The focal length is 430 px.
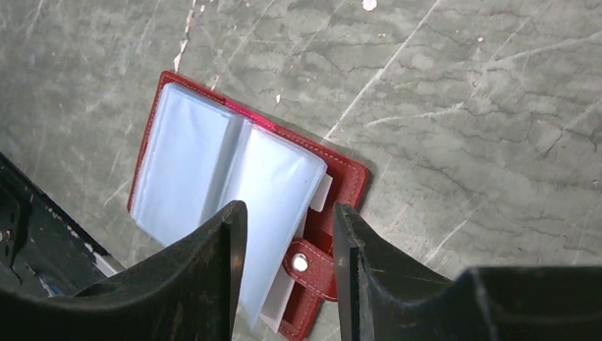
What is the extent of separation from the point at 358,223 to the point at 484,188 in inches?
3.36

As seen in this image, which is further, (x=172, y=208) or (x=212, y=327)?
(x=172, y=208)

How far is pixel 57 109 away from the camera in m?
0.355

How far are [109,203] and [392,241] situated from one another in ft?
0.732

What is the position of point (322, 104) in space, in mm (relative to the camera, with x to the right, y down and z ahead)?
(11, -34, 218)

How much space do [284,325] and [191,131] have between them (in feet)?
0.400

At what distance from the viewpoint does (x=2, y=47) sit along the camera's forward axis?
40.2 centimetres

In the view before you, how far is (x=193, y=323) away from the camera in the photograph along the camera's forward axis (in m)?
0.085

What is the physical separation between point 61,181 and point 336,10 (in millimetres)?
278

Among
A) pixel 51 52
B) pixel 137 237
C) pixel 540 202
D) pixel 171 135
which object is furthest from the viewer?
pixel 51 52

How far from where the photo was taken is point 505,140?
17.3 centimetres

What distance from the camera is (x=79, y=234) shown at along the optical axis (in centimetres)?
34.9

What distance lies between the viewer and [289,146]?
0.706 ft

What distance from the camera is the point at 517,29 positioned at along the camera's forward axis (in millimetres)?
168

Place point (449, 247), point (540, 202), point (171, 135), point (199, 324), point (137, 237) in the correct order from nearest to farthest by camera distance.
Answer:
1. point (199, 324)
2. point (540, 202)
3. point (449, 247)
4. point (171, 135)
5. point (137, 237)

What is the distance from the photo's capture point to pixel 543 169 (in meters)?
0.167

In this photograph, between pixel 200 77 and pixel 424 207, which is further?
pixel 200 77

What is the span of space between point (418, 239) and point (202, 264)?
0.127m

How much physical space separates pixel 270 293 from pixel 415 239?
0.081m

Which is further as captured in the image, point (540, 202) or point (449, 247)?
point (449, 247)

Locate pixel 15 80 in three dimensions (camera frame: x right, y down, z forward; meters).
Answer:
(-0.265, -0.084, 0.391)

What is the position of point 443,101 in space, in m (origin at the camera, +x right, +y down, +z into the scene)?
(0.063, -0.030, 0.186)

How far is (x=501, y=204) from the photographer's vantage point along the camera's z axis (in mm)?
176
